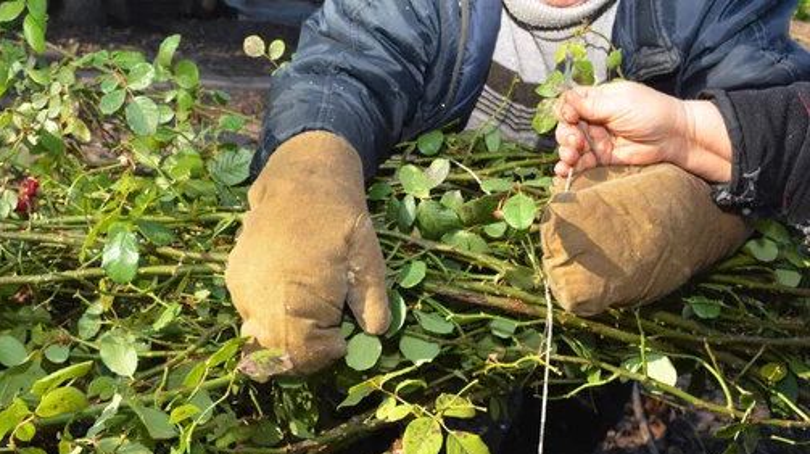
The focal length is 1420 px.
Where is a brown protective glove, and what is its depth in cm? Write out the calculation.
Pixel: (309, 255)
Edge pixels: (303, 374), (313, 132)
Apparent size = sqrt((313 - 303)^2 + (374 - 132)^2) = 242 px
Actual size: about 20.9 cm
Distance = focal length * actual size / apparent size = 1420 * 20.9 / 242 = 122.6 cm
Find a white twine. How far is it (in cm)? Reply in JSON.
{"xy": [545, 396], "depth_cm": 126.2}
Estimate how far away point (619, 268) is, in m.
1.231
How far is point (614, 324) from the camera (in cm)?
134.8
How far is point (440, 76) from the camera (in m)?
1.471
